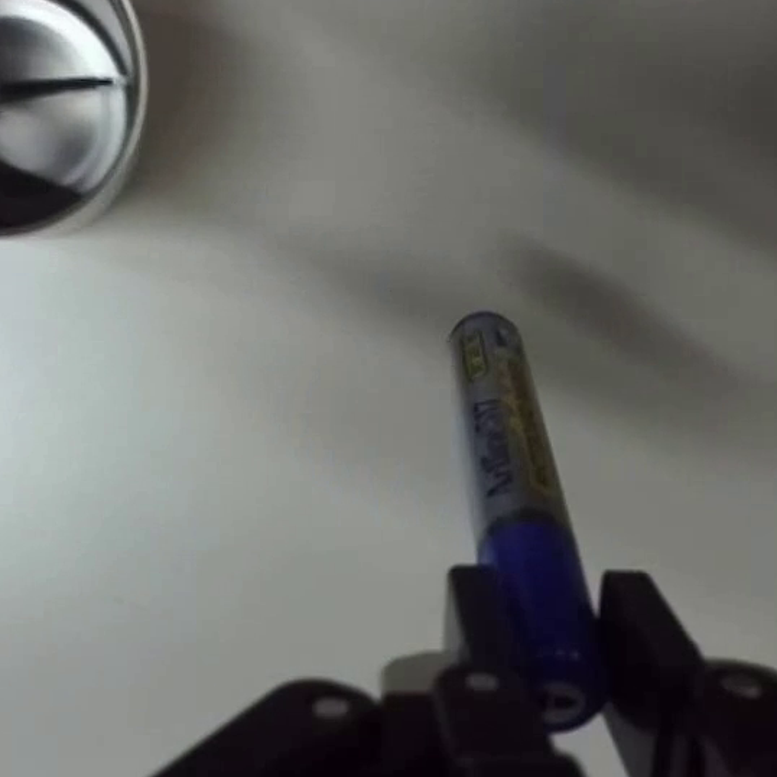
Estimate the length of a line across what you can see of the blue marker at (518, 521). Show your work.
Physical size ≈ 1.7 cm
Endpoints: (475, 533), (565, 509)
Apparent size = √((565 − 475)² + (533 − 509)²) = 93 px
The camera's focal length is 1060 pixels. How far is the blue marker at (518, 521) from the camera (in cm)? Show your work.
Depth = focal length × physical size ÷ apparent size = 1060 × 1.7 ÷ 93 = 19.4 cm
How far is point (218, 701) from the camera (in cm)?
43.0
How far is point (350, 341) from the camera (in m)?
0.402
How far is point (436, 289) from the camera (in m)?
0.404
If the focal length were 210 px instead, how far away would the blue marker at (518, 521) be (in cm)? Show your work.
Depth = focal length × physical size ÷ apparent size = 210 × 1.7 ÷ 93 = 3.8 cm
